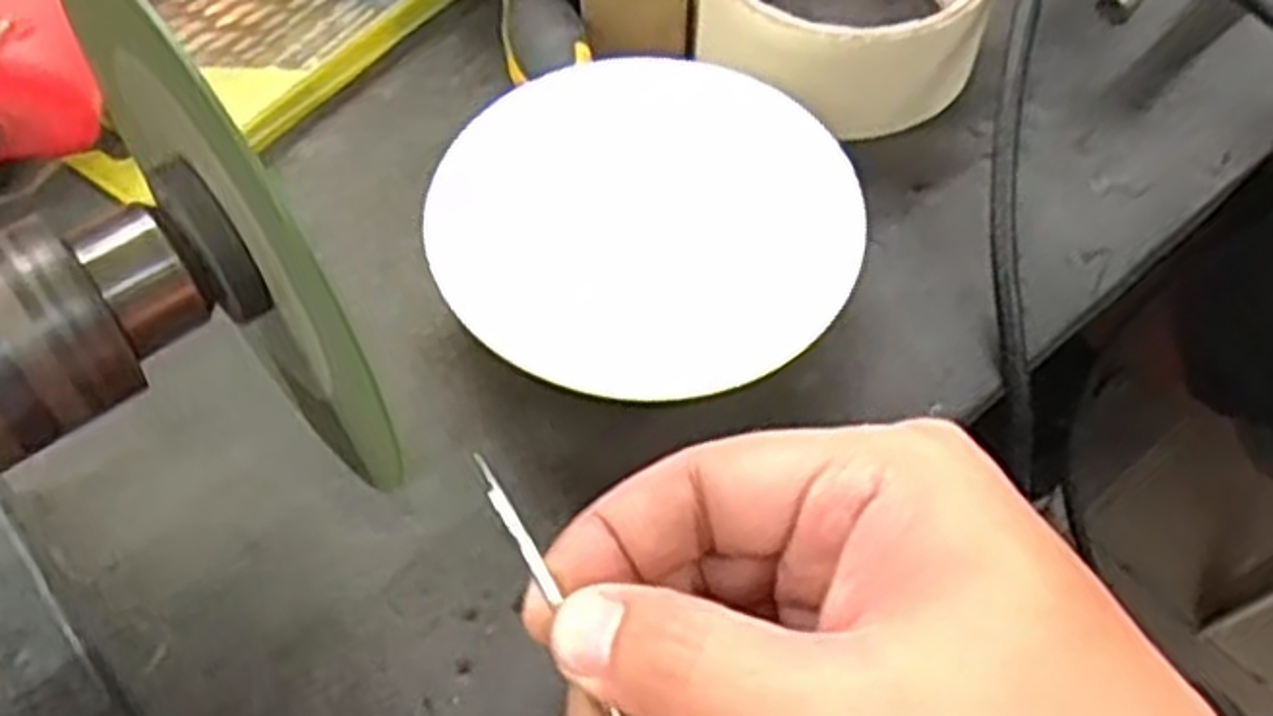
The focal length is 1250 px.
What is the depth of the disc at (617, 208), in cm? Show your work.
Endpoints: (421, 228), (867, 228)
Actual size ≈ 10.8 cm
Apparent size = 867 − 421 = 446 px
Depth = focal length × actual size / apparent size = 1250 × 10.8 / 446 = 30.3 cm
